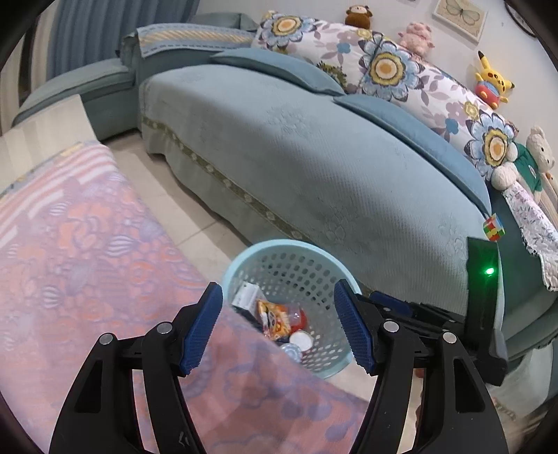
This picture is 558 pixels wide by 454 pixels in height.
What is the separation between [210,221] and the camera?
0.731m

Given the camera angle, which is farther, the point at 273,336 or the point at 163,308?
the point at 273,336

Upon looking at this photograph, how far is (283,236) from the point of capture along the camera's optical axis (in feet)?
1.814

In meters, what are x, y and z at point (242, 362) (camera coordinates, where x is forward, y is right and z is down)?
(0.136, -0.027, 0.097)

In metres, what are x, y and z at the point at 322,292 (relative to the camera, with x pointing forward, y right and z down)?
(0.469, 0.100, 0.141)

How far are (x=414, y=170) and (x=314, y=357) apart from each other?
49.9cm

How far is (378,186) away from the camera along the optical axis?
36.8 centimetres

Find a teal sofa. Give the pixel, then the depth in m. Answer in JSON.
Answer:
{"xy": [314, 147], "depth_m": 0.402}

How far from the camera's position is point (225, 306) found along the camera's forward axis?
0.170 metres

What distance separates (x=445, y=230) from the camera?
34.4 centimetres

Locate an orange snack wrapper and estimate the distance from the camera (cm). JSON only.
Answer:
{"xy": [274, 320], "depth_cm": 42.9}

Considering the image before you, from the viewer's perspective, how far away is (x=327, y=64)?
72.7 centimetres

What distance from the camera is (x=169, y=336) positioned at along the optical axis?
0.067 meters

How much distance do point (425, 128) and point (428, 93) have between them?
7.69 inches

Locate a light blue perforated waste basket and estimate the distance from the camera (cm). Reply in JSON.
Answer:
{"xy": [244, 258], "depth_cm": 37.2}

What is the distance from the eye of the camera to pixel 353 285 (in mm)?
402

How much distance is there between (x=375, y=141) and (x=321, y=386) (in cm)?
54.2

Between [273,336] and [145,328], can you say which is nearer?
[145,328]

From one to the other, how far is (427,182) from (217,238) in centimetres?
65.0

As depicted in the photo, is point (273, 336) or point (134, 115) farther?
point (134, 115)

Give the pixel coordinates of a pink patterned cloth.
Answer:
(70,244)
